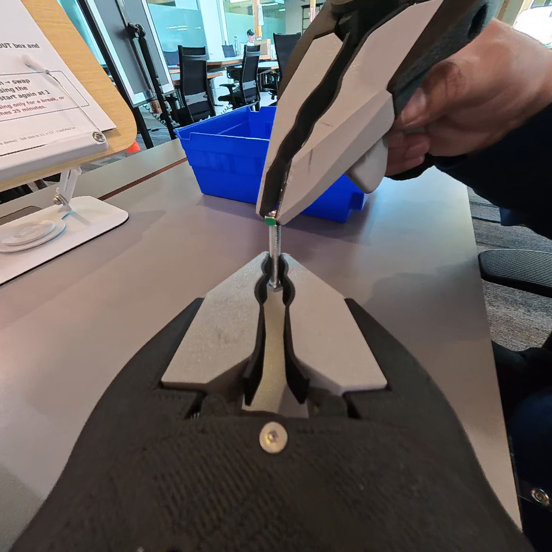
proximity winner the spot at (143, 202) vs the spot at (328, 369) - The spot at (328, 369)
distance from camera to the spot at (151, 89) - 30.3 inches
more remote of the spot at (546, 220) and the spot at (423, 113) - The spot at (546, 220)
